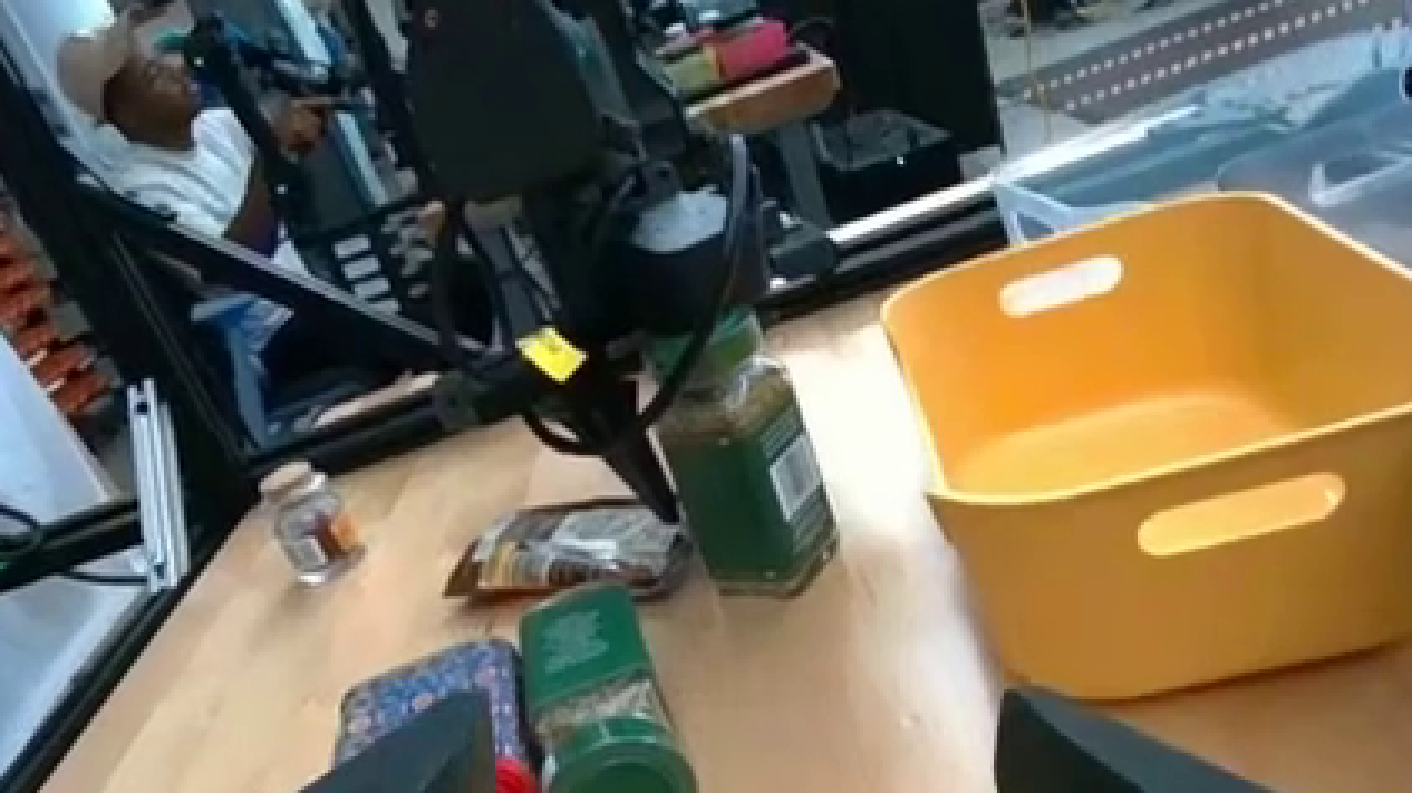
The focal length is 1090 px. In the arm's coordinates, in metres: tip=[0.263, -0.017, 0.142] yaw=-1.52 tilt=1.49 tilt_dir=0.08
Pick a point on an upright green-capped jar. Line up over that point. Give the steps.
Upright green-capped jar: at (751, 470)
Going straight down, the gripper lands: below the picture
Error right in the picture ≈ -0.001 m
Error up in the picture ≈ 0.283 m
Picture right, in the arm's axes = (cos(yaw), sin(yaw)) = (cos(-1.52), sin(-1.52)) = (0.051, -0.999)
Picture up, in the arm's axes = (-sin(yaw), cos(yaw)) = (0.999, 0.051)
Move = error right × picture right + error up × picture up = -0.001 × (0.051, -0.999) + 0.283 × (0.999, 0.051) = (0.283, 0.015) m
Target = tip + move = (0.263, -0.017) + (0.283, 0.015) = (0.546, -0.002) m
Distance to move = √(0.283² + 0.015²) = 0.283 m
Already lined up (within 0.02 m)? 0.283 ≥ 0.02, so no
